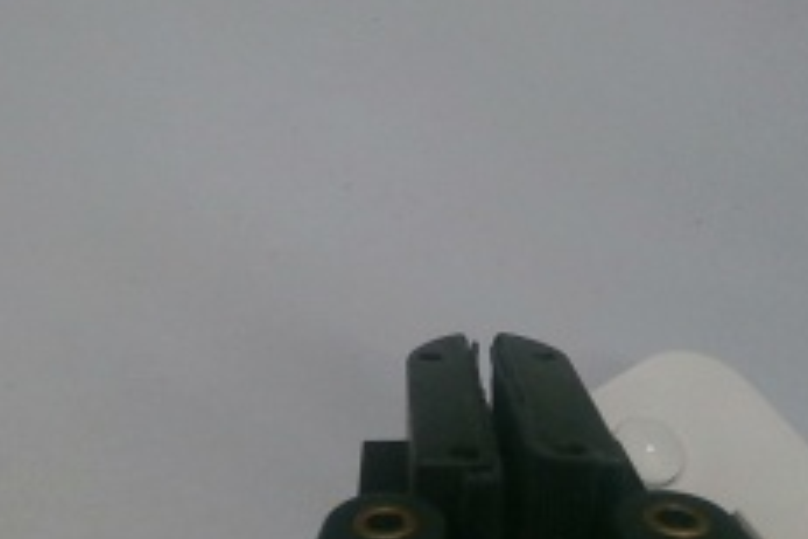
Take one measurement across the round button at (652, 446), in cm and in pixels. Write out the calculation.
Real size ~ 1.3 cm
Endpoints: (637, 418), (671, 479)
Size in pixels = sqrt((671 - 637)**2 + (479 - 418)**2) = 70 px
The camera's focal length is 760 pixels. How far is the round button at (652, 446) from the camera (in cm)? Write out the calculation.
Distance = focal length * real size / size in pixels = 760 * 1.3 / 70 = 14.1 cm
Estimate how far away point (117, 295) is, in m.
0.190
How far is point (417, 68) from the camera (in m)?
0.245
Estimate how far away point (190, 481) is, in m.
0.167
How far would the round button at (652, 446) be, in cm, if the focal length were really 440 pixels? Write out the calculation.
Distance = focal length * real size / size in pixels = 440 * 1.3 / 70 = 8.2 cm
